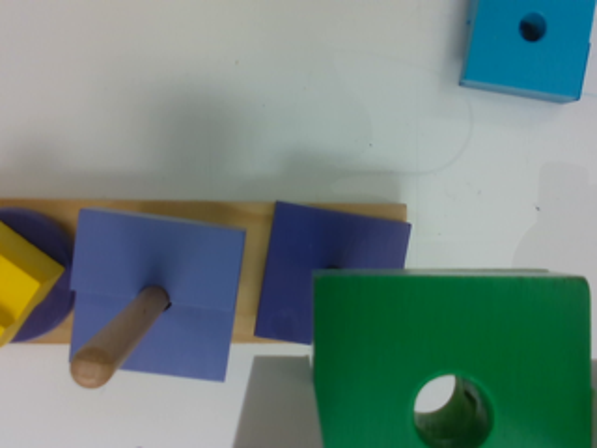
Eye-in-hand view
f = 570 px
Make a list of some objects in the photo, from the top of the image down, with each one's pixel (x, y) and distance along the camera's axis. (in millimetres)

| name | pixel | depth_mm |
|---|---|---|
| light blue block | [540, 49] | 330 |
| wooden peg board | [256, 219] | 336 |
| purple round block | [34, 226] | 310 |
| purple block | [305, 241] | 323 |
| purple block | [118, 256] | 263 |
| yellow block | [28, 275] | 281 |

